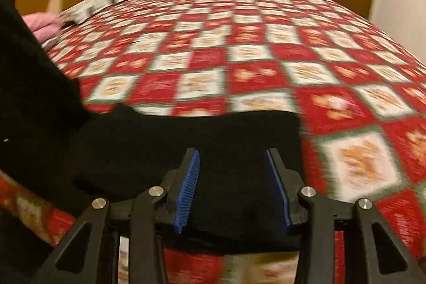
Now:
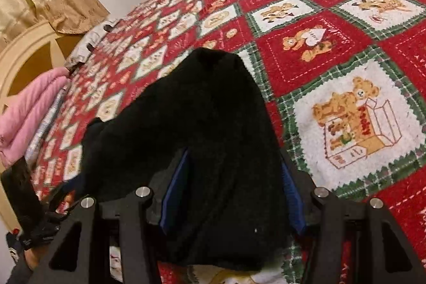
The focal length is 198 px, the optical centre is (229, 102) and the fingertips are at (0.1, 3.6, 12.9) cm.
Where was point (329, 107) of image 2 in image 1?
[348, 152]
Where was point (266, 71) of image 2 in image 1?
[303, 115]
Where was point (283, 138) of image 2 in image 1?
[315, 164]
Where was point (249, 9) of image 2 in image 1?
[281, 58]
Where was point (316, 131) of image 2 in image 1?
[339, 164]
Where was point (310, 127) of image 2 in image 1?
[335, 161]
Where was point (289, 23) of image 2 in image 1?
[319, 85]
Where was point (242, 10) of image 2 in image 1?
[275, 55]
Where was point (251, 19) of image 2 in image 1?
[285, 68]
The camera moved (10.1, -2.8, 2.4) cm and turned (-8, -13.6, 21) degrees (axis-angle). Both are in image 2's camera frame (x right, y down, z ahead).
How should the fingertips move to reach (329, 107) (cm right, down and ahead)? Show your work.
Match in image 1: (348, 152)
Lens distortion: too large to triangulate
Depth by eye ~ 11.7 cm
Right of the camera ~ 6.5 cm
Down from the camera ~ 0.3 cm
From the fingertips = (right, down, depth) - fingertips = (6.5, 0.3, 11.7) - (0.1, 3.6, 12.9) = (6.4, -3.3, -1.2) cm
If I closed now, would that point be between the fingertips? no
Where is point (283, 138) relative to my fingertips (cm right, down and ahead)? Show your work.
Match in image 1: (315, 164)
Lens distortion: too large to triangulate
Depth by eye ~ 12.5 cm
Right of the camera = (x - centre x) * depth / focal length = (283 - 229) * 12.5 / 198 = 3.4 cm
Down from the camera = (y - centre y) * depth / focal length = (138 - 102) * 12.5 / 198 = 2.3 cm
From the fingertips = (right, down, depth) - fingertips = (3.4, 2.3, 12.5) - (0.1, 3.6, 12.9) = (3.3, -1.3, -0.4) cm
If I closed now, would that point be between the fingertips? maybe
